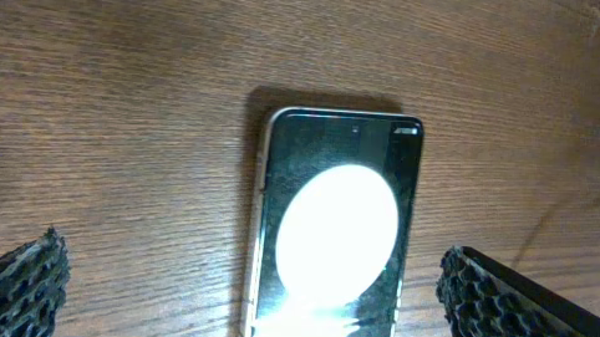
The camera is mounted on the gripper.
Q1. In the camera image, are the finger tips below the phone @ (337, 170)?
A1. yes

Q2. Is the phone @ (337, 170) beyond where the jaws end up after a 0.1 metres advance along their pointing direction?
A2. no

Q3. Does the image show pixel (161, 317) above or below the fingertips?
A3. below

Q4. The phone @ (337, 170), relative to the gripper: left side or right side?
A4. right

